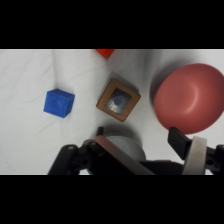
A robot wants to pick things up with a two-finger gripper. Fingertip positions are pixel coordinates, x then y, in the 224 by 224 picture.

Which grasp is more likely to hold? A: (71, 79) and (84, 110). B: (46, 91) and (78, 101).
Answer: B

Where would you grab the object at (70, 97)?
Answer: [[45, 95], [76, 108]]

